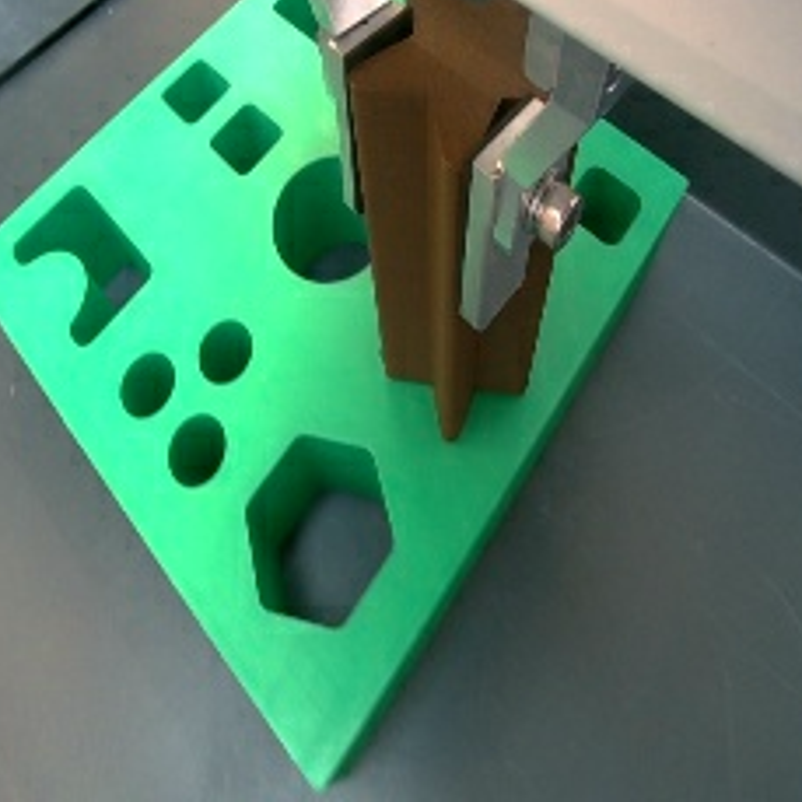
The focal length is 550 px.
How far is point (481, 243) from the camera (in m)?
0.122
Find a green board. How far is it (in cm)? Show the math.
Location: (162, 288)
Opposite edges: (40, 192), (515, 489)
Span in pixels = sqrt((515 - 40)^2 + (489 - 192)^2) = 560 px
Actual span: about 23.7 cm
Depth = focal length * actual span / span in pixels = 550 * 23.7 / 560 = 23.3 cm
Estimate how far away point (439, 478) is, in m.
0.197
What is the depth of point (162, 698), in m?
0.220
